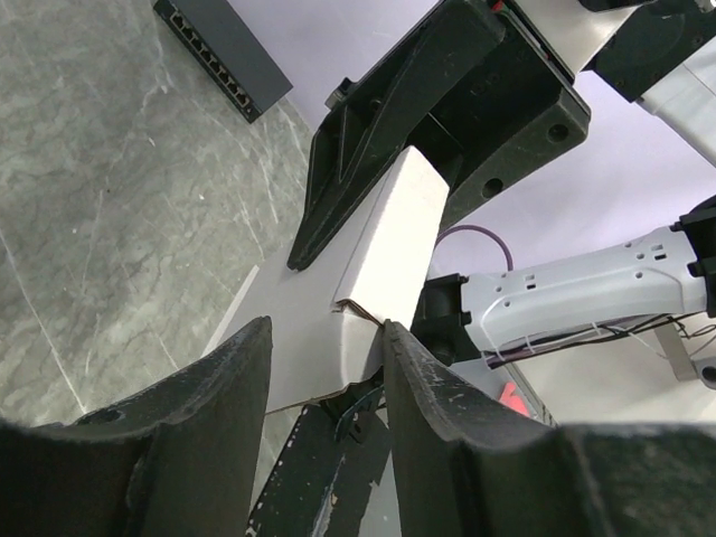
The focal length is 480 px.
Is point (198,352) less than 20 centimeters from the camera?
No
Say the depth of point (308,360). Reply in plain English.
The range from the camera to point (308,360) is 15.4 centimeters.
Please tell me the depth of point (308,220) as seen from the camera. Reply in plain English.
The camera sees point (308,220) at a depth of 21.1 centimeters.
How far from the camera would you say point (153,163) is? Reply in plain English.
The camera is separated from point (153,163) by 44.0 centimeters.
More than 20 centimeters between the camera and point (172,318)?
Yes
